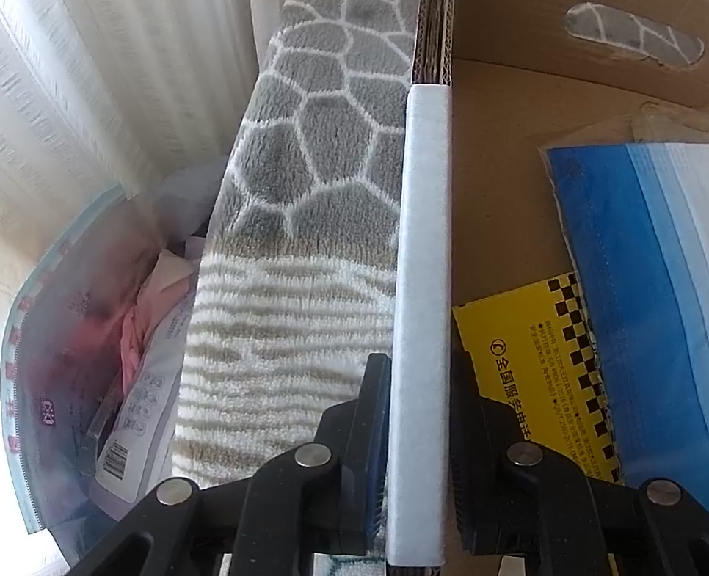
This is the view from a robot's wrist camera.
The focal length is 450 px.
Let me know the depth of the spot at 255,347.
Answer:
13.3 cm
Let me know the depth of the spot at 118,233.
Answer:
37.4 cm
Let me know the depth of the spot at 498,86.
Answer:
15.9 cm
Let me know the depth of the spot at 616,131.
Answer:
15.0 cm
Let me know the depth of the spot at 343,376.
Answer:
13.1 cm
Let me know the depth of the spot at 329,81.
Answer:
16.2 cm
